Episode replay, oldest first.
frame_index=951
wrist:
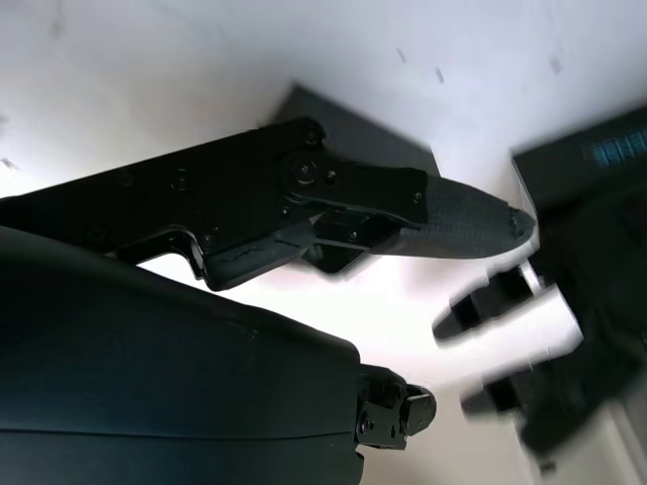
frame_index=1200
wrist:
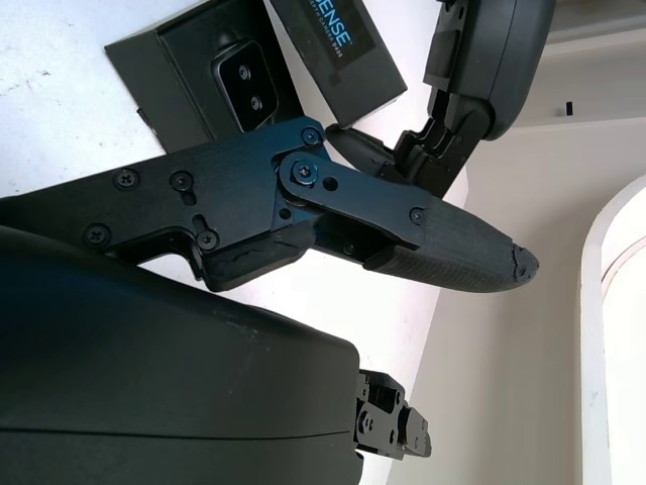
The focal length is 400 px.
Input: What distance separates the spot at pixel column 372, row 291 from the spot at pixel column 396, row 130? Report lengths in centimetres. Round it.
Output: 24 centimeters.
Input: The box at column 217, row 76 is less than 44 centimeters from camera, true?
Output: Yes.
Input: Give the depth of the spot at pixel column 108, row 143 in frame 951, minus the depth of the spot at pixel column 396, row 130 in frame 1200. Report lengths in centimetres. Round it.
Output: -39 centimeters.
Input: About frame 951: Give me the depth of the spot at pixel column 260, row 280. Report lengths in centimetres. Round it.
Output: 33 centimeters.
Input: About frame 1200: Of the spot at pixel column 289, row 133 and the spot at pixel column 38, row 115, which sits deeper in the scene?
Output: The spot at pixel column 38, row 115.
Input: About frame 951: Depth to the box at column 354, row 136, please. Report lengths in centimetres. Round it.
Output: 19 centimeters.
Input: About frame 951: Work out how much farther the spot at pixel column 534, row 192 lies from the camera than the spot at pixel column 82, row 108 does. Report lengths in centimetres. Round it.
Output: 4 centimeters.
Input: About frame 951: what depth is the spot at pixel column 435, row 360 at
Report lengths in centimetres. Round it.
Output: 67 centimeters.
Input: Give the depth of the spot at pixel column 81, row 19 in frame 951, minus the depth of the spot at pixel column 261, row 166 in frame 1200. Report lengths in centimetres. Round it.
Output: 6 centimeters.
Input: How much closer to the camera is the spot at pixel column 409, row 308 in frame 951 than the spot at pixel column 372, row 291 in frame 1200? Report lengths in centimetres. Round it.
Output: 12 centimeters.
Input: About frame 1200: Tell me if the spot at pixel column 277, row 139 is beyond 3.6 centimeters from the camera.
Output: Yes.
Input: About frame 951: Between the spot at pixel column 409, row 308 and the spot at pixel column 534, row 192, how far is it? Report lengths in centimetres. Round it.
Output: 24 centimeters.
